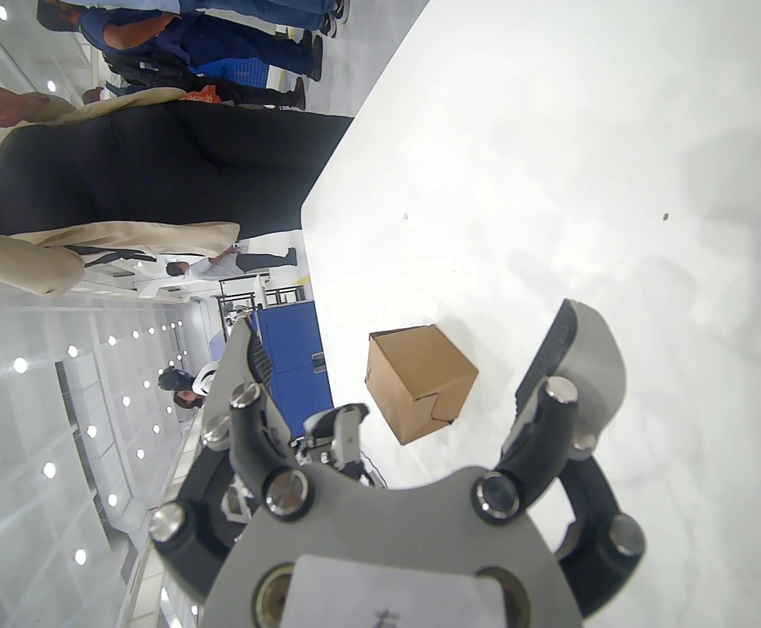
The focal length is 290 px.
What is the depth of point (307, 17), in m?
1.740
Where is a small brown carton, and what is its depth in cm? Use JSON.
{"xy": [420, 381], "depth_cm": 26.2}
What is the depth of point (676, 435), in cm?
15.5
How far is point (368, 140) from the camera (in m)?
0.388
